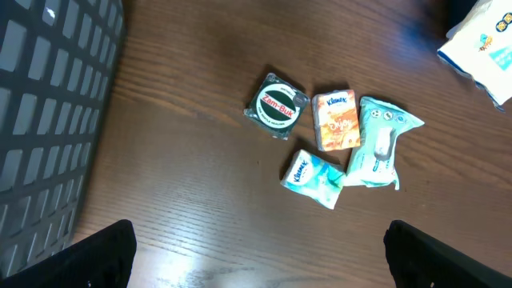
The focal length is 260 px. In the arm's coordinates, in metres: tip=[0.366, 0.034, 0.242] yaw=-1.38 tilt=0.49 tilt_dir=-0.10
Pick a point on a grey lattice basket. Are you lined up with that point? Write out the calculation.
Grey lattice basket: at (61, 34)
Where the gripper would land: (227, 173)
Error right in the image ≈ -0.120 m
Error up in the image ≈ 0.110 m
Image right, in the arm's axes = (cos(yaw), sin(yaw)) = (cos(-1.38), sin(-1.38)) = (0.190, -0.982)
Image up, in the arm's axes = (-sin(yaw), cos(yaw)) = (0.982, 0.190)
Move = error right · image right + error up · image up = -0.120 · (0.190, -0.982) + 0.110 · (0.982, 0.190) = (0.085, 0.139) m
New position = tip + move = (0.366, 0.034) + (0.085, 0.139) = (0.451, 0.173) m
Distance to move = √(0.085² + 0.139²) = 0.163 m
Lined up (within 0.02 m)? 0.163 ≥ 0.02, so no
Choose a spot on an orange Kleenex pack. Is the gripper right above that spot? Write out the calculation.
Orange Kleenex pack: at (334, 110)
Where the gripper would land: (227, 173)
Error right in the image ≈ 0.132 m
Error up in the image ≈ 0.081 m
Image right, in the arm's axes = (cos(yaw), sin(yaw)) = (cos(-1.38), sin(-1.38)) = (0.190, -0.982)
Image up, in the arm's axes = (-sin(yaw), cos(yaw)) = (0.982, 0.190)
Move = error right · image right + error up · image up = 0.132 · (0.190, -0.982) + 0.081 · (0.982, 0.190) = (0.105, -0.114) m
New position = tip + move = (0.366, 0.034) + (0.105, -0.114) = (0.471, -0.080) m
Distance to move = √(0.105² + (-0.114)²) = 0.155 m
Lined up (within 0.02 m)? 0.155 ≥ 0.02, so no
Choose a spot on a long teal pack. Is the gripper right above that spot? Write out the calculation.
Long teal pack: at (386, 120)
Where the gripper would land: (227, 173)
Error right in the image ≈ 0.202 m
Error up in the image ≈ 0.070 m
Image right, in the arm's axes = (cos(yaw), sin(yaw)) = (cos(-1.38), sin(-1.38)) = (0.190, -0.982)
Image up, in the arm's axes = (-sin(yaw), cos(yaw)) = (0.982, 0.190)
Move = error right · image right + error up · image up = 0.202 · (0.190, -0.982) + 0.070 · (0.982, 0.190) = (0.107, -0.185) m
New position = tip + move = (0.366, 0.034) + (0.107, -0.185) = (0.473, -0.151) m
Distance to move = √(0.107² + (-0.185)²) = 0.214 m
Lined up (within 0.02 m)? 0.214 ≥ 0.02, so no
